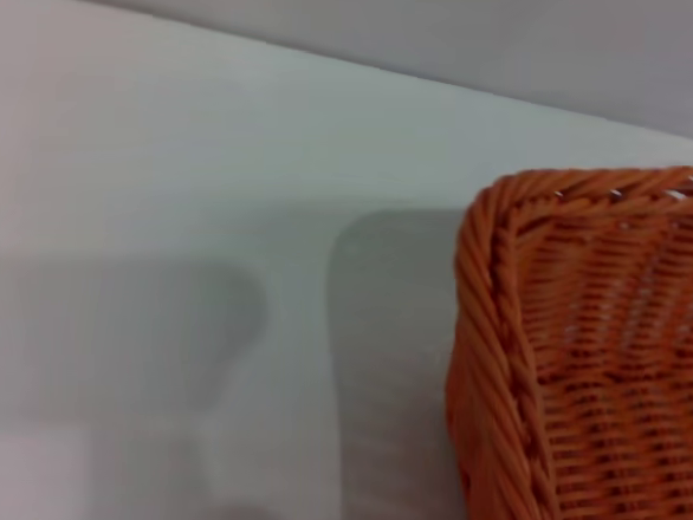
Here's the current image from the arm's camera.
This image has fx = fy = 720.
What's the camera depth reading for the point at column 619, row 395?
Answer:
11.5 in
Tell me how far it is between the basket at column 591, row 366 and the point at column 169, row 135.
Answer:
7.6 in
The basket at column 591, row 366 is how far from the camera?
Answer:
11.7 in
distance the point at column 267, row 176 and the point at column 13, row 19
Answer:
4.6 in
